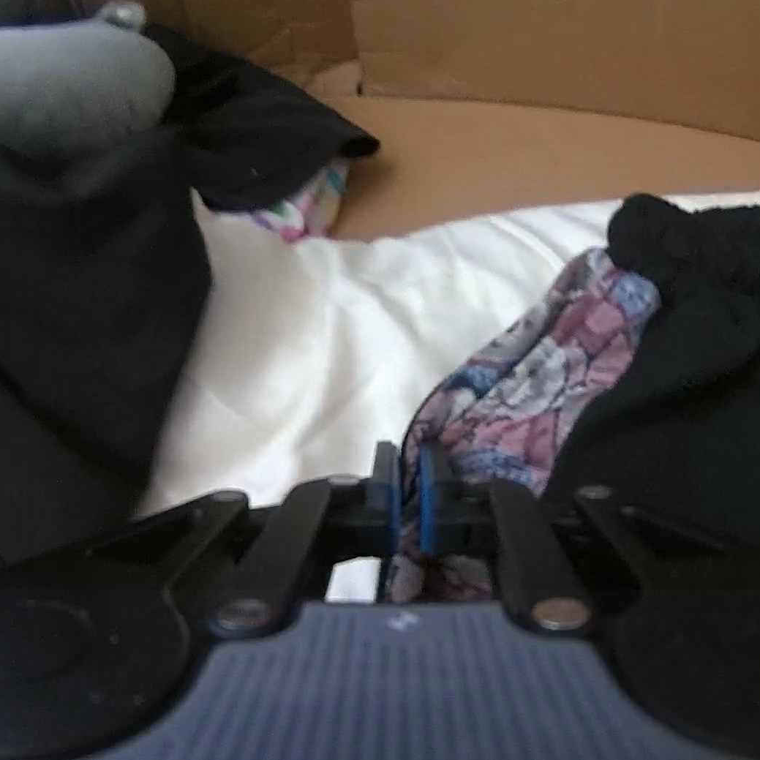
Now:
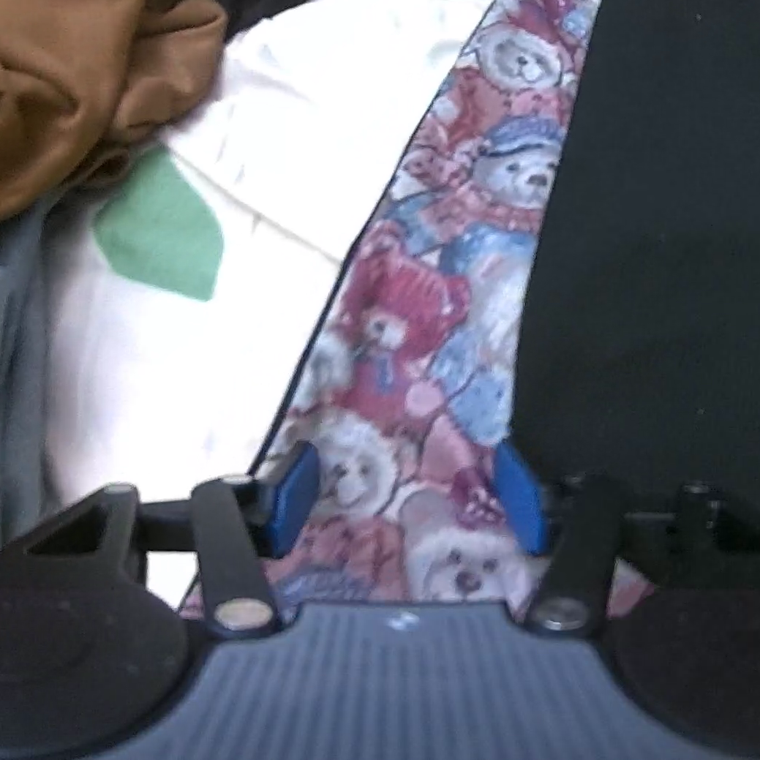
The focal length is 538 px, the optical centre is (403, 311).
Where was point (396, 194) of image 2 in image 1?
out of view
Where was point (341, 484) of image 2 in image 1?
out of view
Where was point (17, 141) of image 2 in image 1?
out of view
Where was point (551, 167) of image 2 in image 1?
out of view
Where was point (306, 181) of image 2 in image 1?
out of view
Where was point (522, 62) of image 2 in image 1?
out of view
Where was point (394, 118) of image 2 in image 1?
out of view
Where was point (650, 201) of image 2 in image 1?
out of view
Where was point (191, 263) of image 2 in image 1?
out of view
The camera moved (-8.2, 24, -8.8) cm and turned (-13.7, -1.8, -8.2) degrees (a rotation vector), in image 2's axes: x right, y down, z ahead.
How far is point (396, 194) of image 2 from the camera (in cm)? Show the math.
In image 1: out of view, so can't triangulate
Depth ≈ 18.5 cm
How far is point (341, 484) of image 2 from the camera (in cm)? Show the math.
In image 1: out of view, so can't triangulate
Depth ≈ 15.4 cm
